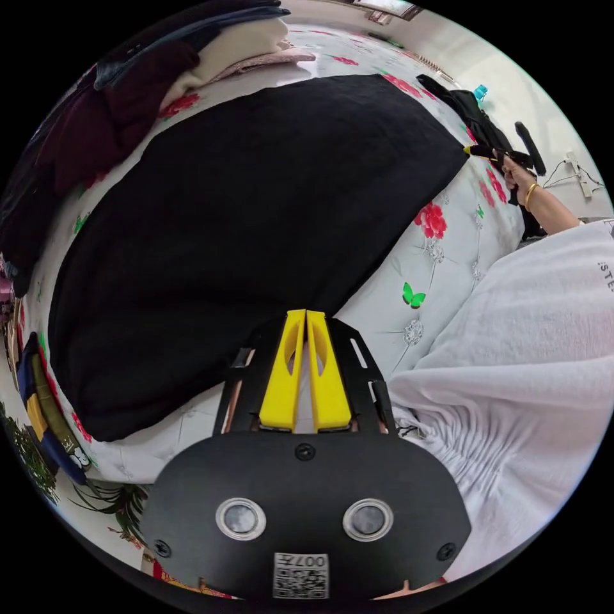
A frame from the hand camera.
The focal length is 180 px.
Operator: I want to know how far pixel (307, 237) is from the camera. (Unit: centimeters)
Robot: 24 centimeters.
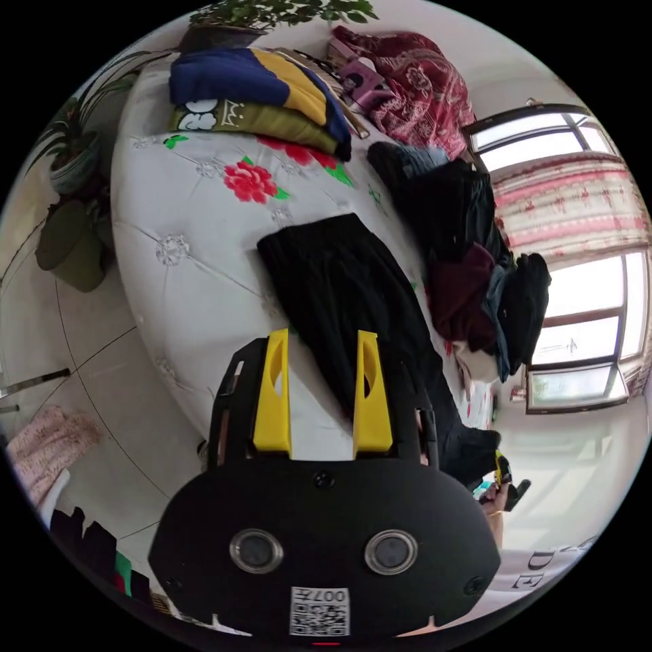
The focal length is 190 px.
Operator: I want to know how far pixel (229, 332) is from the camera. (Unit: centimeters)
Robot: 20 centimeters.
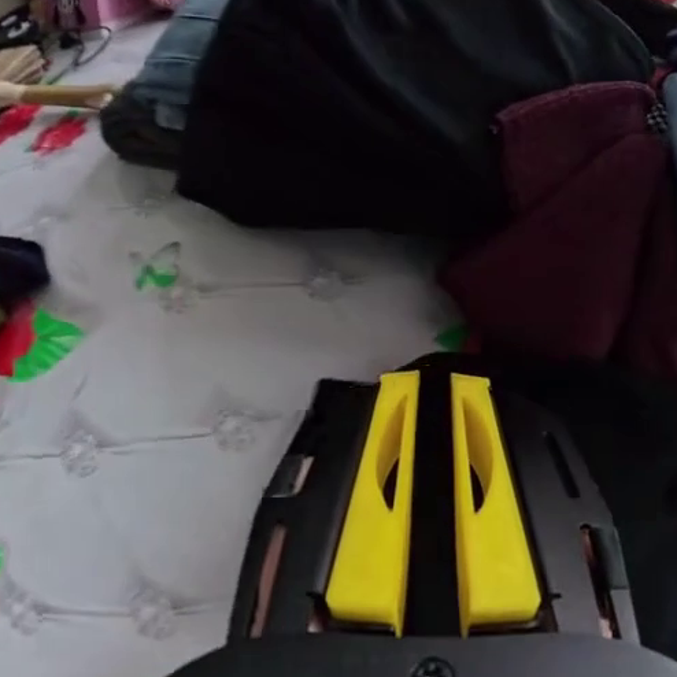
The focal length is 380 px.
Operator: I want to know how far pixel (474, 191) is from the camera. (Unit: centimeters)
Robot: 30 centimeters.
